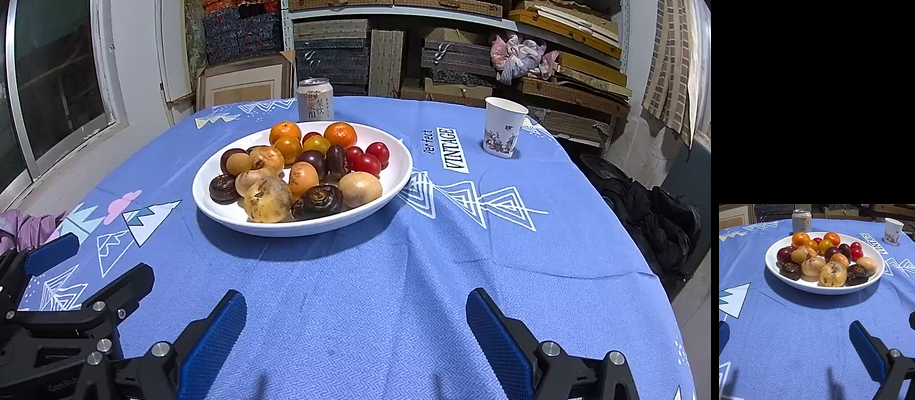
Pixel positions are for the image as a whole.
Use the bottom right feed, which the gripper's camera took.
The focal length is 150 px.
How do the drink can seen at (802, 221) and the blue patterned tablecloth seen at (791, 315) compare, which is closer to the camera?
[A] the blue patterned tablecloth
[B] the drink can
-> A
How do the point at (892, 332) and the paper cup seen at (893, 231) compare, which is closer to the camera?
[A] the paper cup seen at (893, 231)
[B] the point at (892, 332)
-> B
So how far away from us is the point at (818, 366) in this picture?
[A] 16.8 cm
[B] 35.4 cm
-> A
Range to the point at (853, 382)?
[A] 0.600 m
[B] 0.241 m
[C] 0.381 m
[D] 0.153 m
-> D
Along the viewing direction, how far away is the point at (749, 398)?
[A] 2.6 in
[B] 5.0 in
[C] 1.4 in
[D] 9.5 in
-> B
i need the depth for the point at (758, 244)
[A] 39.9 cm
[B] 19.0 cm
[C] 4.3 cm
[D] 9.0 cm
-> A
